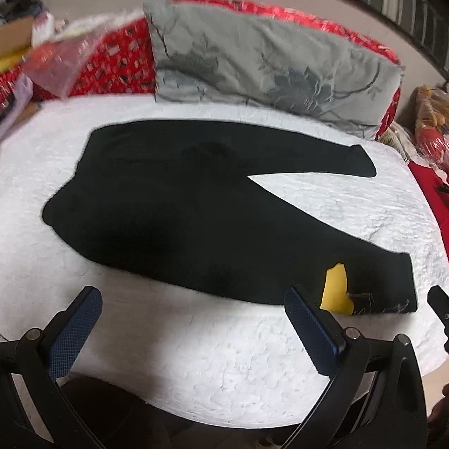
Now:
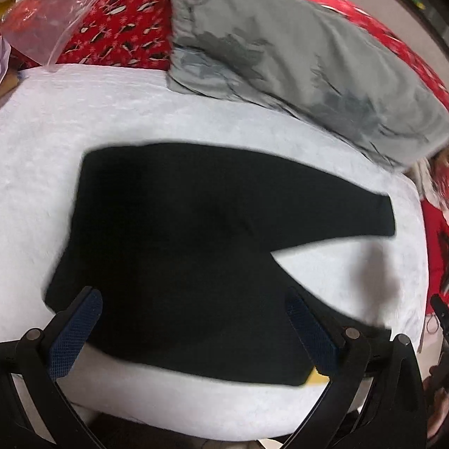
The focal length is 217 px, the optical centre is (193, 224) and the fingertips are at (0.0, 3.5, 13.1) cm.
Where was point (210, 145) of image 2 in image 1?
[186, 119]
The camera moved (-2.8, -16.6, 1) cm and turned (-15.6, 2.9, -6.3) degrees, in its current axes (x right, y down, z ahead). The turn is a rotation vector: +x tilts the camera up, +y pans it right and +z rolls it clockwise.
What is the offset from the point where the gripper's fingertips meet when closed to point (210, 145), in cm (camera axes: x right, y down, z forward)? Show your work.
Same point in image 1: (186, 119)
Lens distortion: too large to triangulate
Depth: about 27.4 cm
Right of the camera: about 2.2 cm
Down from the camera: about -10.4 cm
Offset = (right, down, depth) - fingertips = (2.2, -10.4, 27.4) - (0.0, 3.5, 13.1) = (2.2, -13.9, 14.3) cm
Between the fingers? no
